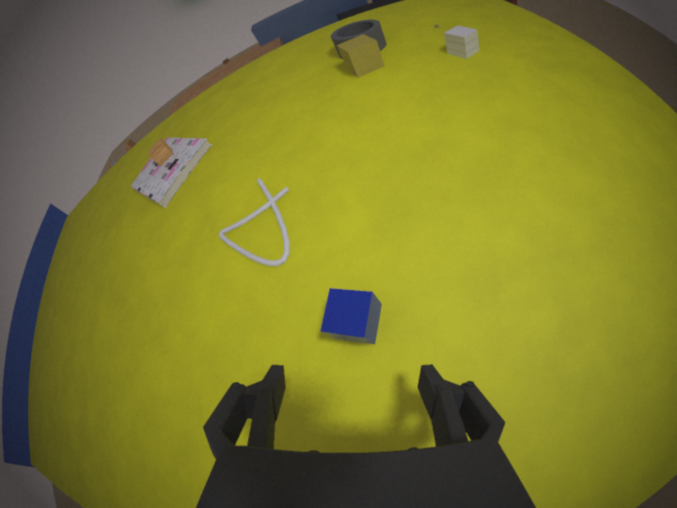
the block near (352, 315) along-axis offset from the fingertips (mm)	57
hand move to the spot at (340, 411) (mm; positive means right and down and forward)	-6, 67, 44
the spot at (616, 259) side-to-side offset from the fingertips (mm; positive means right)	243
pre-approach gripper alignment for the spot at (389, 150) (mm; positive means right and down)	52, -158
wrist cam up-down from the gripper axis to the spot at (616, 259) (mm; positive means down)	-64
